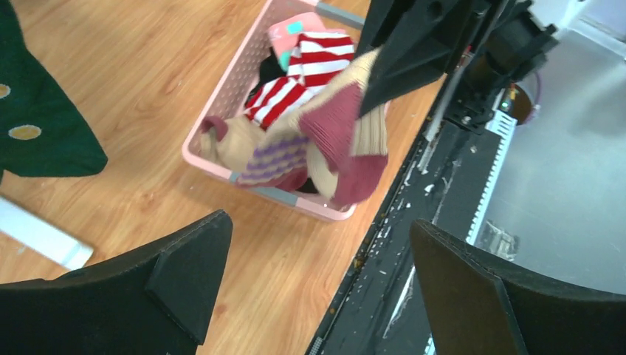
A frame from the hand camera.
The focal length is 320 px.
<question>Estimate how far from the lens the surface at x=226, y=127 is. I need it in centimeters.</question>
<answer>approx. 40 cm</answer>
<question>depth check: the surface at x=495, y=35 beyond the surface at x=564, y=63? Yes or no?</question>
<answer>no</answer>
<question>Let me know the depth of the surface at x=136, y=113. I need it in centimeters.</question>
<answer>approx. 45 cm</answer>
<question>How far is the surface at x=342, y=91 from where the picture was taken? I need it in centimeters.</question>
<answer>approx. 17 cm</answer>
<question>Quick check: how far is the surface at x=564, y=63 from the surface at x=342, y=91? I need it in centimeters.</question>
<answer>approx. 67 cm</answer>
